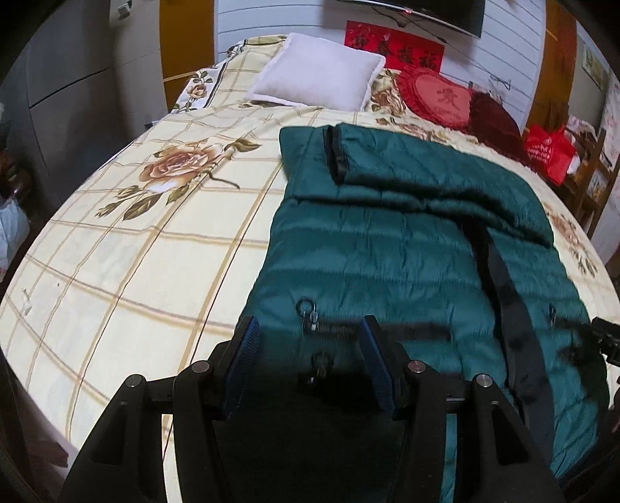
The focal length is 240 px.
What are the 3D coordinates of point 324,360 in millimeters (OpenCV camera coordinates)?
(9, 62, 138)

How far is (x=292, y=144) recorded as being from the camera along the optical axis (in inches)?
11.29

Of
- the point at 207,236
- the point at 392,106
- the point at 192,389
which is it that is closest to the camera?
the point at 192,389

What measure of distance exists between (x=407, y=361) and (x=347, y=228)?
15.3cm

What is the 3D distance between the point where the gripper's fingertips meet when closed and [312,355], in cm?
2.7

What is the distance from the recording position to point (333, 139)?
25.2cm

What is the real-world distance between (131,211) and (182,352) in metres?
0.239

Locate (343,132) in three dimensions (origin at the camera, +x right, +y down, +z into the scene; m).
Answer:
(0.040, -0.152, 0.254)

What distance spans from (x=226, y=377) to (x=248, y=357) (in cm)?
2.3

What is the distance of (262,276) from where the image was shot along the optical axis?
18.4 cm

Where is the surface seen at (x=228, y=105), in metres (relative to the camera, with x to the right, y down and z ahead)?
(-0.265, -0.500, 0.621)

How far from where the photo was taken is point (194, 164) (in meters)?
0.355

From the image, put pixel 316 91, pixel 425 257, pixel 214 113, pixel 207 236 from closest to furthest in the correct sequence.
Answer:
pixel 425 257
pixel 207 236
pixel 214 113
pixel 316 91

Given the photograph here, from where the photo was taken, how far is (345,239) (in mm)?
206

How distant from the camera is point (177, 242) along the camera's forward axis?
23.4cm

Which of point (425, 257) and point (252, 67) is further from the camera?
point (252, 67)

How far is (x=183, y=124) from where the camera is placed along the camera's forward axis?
0.466 metres

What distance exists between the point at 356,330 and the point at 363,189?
14.7 centimetres

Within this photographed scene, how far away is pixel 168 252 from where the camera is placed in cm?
22.3

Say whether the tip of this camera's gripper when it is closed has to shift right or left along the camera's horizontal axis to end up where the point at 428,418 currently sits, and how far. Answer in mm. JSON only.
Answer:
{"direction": "right", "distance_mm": 33}

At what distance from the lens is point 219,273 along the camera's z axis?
21.1 cm

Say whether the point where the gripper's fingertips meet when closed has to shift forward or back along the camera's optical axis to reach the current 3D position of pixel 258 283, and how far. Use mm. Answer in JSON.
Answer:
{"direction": "forward", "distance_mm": 50}

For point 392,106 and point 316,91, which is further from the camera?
point 392,106

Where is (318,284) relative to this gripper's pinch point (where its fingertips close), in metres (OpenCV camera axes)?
(0.006, -0.016, 0.045)

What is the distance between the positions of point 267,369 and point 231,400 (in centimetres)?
6.6

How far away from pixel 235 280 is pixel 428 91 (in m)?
1.142

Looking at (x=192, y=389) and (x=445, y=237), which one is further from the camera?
(x=445, y=237)
